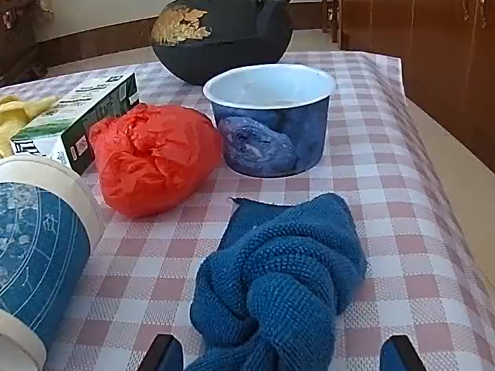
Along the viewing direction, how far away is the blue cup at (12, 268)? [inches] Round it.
roughly 5 inches
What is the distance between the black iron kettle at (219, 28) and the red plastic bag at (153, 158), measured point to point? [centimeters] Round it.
roughly 19 centimeters
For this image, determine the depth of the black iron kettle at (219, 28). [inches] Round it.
roughly 14 inches
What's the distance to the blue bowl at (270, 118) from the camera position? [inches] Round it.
roughly 9 inches
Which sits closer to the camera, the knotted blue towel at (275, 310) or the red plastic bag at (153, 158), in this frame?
the knotted blue towel
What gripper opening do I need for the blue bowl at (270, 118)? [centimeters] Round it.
roughly 7 centimeters
